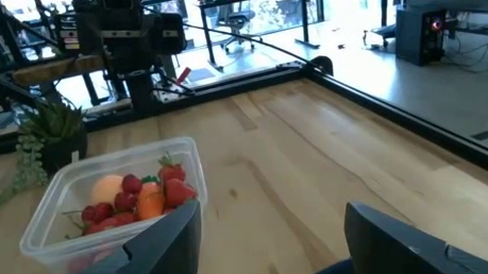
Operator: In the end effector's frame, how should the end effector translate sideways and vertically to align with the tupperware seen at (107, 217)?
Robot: left by 0.174 m / down by 0.151 m
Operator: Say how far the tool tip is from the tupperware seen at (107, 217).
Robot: 0.343 m
